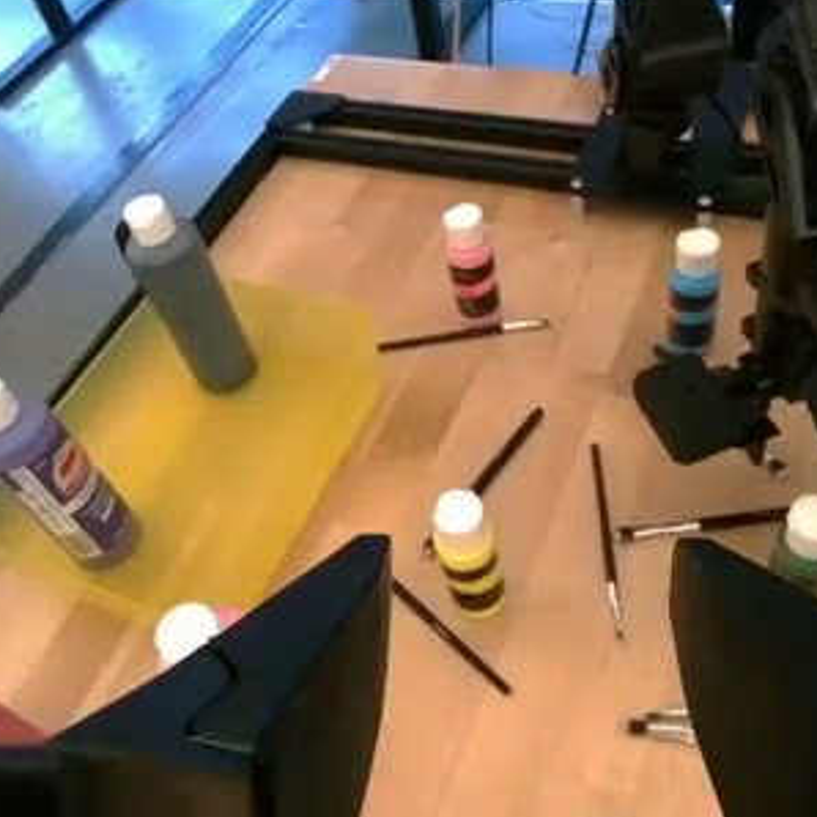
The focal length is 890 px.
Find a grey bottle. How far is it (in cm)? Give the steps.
Location: (160, 248)
Edges: (157, 308), (218, 278)
Span in pixels = √((218 - 157)² + (308 - 278)²) = 68 px
Actual span ≈ 4.7 cm
Distance = focal length × actual span / span in pixels = 890 × 4.7 / 68 = 61.5 cm
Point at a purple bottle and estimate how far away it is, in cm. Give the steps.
Location: (20, 442)
Edges: (17, 495), (73, 439)
Span in pixels = √((73 - 17)² + (495 - 439)²) = 79 px
Actual span ≈ 4.5 cm
Distance = focal length × actual span / span in pixels = 890 × 4.5 / 79 = 50.7 cm
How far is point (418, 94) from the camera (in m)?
0.890
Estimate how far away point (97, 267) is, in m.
2.198
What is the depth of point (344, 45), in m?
2.710
